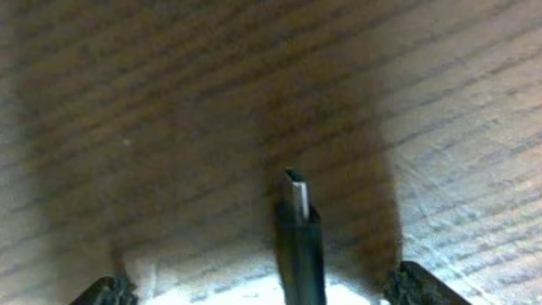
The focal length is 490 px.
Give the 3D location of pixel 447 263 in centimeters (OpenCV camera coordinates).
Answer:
(3.5, 2.2, 10.0)

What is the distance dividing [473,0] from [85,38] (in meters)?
0.07

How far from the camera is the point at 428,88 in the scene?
0.289 feet

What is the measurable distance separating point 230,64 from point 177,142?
0.057 ft

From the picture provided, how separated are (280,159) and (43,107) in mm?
44

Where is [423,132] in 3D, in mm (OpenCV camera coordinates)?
(28, -4, 91)

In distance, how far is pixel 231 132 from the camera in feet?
0.29

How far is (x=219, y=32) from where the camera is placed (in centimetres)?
8.3

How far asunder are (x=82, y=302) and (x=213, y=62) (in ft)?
0.16

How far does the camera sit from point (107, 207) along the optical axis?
92 millimetres

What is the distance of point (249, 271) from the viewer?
9.8 centimetres

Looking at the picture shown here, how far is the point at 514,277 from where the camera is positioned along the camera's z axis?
0.10 meters

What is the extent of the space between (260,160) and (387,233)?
29 mm

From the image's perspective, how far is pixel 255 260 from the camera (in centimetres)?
9.7

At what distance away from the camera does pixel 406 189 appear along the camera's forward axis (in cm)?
9.4

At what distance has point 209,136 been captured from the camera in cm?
8.9

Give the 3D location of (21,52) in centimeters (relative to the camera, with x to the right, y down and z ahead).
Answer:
(-4.3, -1.7, 8.2)

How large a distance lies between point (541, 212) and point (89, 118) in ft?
0.28
